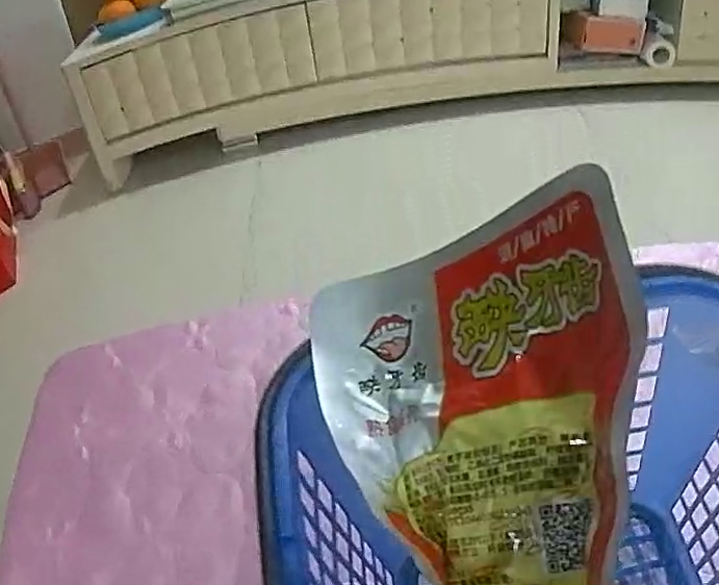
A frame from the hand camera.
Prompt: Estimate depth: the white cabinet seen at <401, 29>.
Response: Roughly 138.0 cm.

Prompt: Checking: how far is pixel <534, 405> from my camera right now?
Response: Roughly 10.5 cm.

